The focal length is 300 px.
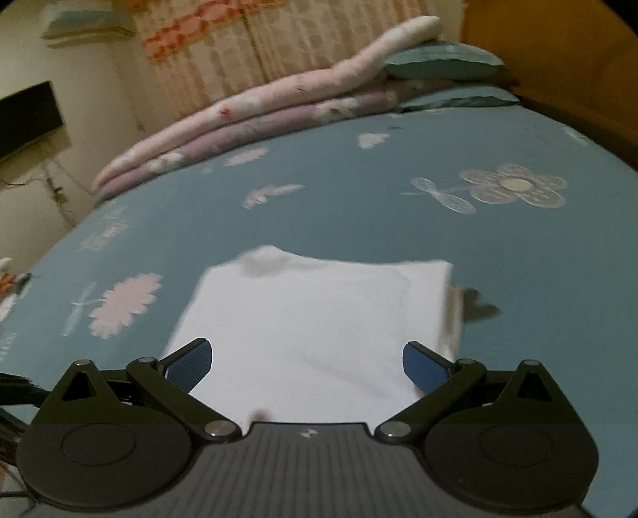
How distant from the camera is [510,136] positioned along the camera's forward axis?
0.477 m

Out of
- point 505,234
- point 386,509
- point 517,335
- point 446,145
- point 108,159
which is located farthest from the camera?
point 108,159

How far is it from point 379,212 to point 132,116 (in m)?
3.019

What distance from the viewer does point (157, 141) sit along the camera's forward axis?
1.155 m

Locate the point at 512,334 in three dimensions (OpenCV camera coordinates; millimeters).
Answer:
(145, 43, 174)

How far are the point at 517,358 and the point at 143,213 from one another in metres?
0.874

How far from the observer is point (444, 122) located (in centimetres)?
63.3

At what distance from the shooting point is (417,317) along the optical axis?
0.203 meters

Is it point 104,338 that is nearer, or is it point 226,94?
point 104,338

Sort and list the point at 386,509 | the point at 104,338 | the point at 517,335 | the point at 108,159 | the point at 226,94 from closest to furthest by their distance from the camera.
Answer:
the point at 386,509 < the point at 517,335 < the point at 104,338 < the point at 108,159 < the point at 226,94

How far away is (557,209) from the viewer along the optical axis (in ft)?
0.850

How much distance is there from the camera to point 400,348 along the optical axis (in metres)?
0.191

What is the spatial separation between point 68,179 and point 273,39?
2015 mm

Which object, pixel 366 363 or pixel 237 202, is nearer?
pixel 366 363

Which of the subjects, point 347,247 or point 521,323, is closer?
point 521,323

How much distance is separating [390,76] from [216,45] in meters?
2.124

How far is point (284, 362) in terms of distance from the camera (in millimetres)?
213

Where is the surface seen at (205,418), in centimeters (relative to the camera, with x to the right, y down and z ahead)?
(-2.5, 3.5, 6.2)

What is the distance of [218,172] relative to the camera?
2.619ft

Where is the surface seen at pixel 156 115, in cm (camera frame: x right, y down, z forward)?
(-163.7, -168.2, 249.6)

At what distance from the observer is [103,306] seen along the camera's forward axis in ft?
1.238

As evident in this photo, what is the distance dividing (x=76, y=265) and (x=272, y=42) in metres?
2.390

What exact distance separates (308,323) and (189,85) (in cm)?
304.3
